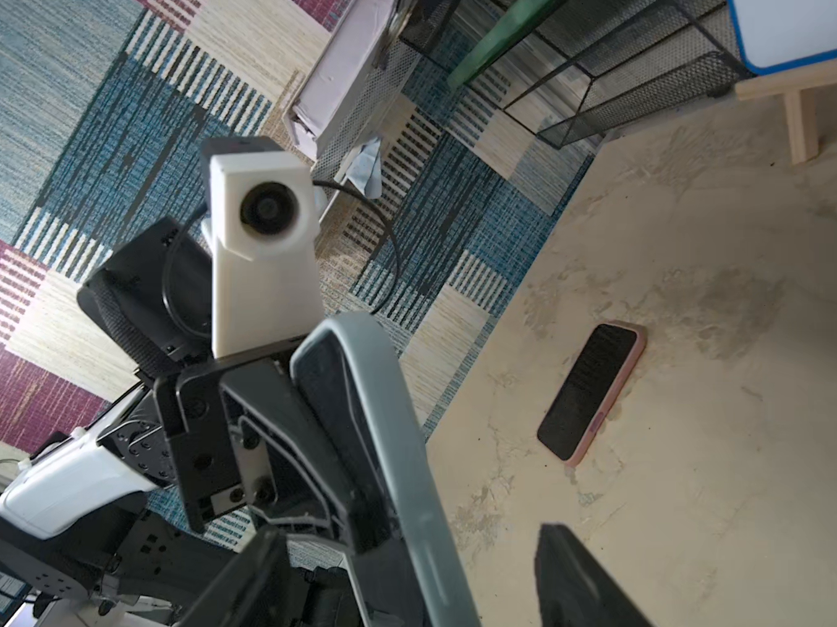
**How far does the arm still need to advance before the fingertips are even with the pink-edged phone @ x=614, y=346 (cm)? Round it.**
33 centimeters.

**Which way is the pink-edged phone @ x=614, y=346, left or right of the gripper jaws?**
Right.

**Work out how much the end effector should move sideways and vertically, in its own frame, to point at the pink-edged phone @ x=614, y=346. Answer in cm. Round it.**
Right by 22 centimeters; down by 14 centimeters.

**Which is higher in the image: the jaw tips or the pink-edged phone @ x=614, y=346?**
The pink-edged phone @ x=614, y=346.

